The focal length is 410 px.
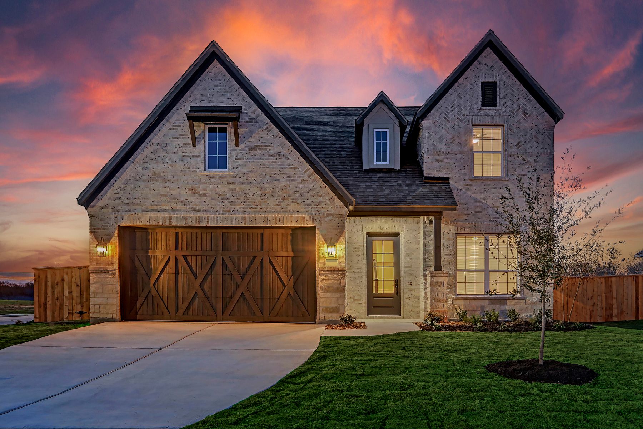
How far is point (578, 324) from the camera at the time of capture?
12.5 metres

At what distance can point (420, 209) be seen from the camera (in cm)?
1234

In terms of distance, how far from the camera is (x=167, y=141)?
41.1 ft

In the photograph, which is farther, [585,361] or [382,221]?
[382,221]

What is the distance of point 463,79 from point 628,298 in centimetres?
948

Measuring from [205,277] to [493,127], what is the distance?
10618 millimetres

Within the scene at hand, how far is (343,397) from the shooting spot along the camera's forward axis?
6152 mm

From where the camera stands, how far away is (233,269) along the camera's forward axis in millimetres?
12539

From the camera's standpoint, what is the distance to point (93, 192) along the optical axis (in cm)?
1238

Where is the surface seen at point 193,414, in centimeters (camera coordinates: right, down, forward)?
(-179, 280, 567)

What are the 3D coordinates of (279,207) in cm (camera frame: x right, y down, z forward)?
(-128, -22, 1238)

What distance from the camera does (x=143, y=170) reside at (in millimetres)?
12477

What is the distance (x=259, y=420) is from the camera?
5.34 m

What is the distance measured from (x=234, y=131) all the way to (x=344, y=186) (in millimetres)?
3875

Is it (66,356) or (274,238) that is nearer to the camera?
(66,356)

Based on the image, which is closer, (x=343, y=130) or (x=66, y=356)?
(x=66, y=356)

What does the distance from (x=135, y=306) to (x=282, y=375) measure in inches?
293

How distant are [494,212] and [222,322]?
937 centimetres

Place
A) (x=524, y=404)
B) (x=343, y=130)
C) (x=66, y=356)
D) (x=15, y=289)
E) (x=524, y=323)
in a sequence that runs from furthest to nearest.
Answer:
1. (x=15, y=289)
2. (x=343, y=130)
3. (x=524, y=323)
4. (x=66, y=356)
5. (x=524, y=404)

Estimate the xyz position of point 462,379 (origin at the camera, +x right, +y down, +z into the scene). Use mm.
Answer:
(2423, 2848, 6992)

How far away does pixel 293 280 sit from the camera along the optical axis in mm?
12500

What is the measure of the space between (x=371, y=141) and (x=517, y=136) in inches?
189

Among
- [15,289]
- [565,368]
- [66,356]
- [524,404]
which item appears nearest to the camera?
[524,404]
